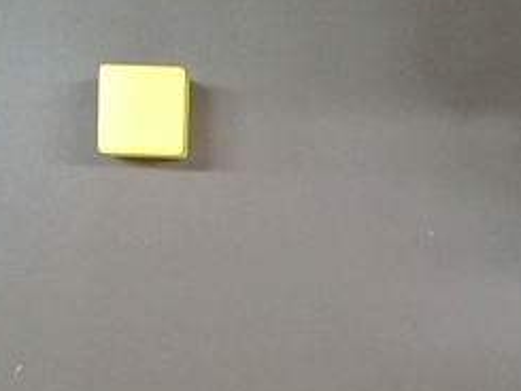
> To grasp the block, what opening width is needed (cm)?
5.1 cm.
